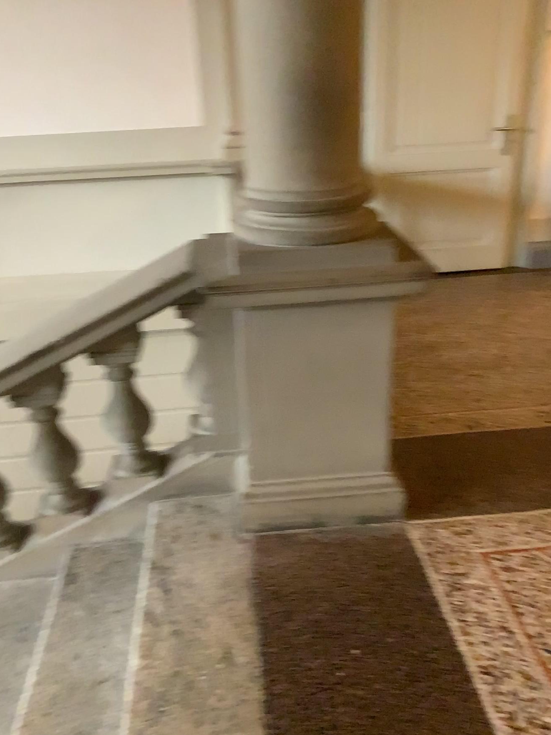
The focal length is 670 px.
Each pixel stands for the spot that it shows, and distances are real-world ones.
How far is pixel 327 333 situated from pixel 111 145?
122 inches

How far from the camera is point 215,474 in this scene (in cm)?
248

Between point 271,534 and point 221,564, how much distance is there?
22 centimetres

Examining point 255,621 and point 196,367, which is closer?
point 255,621

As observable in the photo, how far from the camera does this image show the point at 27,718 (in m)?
1.88

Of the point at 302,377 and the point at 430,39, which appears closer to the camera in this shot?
the point at 302,377

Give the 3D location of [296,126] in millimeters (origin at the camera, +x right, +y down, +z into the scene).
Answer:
(58, -673, 1868)

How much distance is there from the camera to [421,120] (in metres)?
4.53

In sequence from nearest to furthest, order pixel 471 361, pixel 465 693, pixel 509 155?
pixel 465 693 < pixel 471 361 < pixel 509 155

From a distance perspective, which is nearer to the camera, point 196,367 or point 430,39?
point 196,367

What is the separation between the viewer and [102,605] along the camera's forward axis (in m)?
2.22

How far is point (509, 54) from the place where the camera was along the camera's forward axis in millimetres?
4389

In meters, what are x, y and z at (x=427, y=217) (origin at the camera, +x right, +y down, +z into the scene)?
(1.09, -1.08, 4.79)

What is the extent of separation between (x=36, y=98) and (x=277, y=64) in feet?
10.3

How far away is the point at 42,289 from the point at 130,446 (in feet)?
8.99

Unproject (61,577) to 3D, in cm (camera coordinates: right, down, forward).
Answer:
(-80, 79, 249)

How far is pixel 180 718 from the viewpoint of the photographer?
5.37ft

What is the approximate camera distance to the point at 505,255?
489 centimetres

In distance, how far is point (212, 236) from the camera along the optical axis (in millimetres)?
2153

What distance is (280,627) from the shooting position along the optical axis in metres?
1.89

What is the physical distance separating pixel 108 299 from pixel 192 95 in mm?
2577

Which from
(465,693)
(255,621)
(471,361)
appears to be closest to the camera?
(465,693)

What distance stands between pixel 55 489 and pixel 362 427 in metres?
1.21
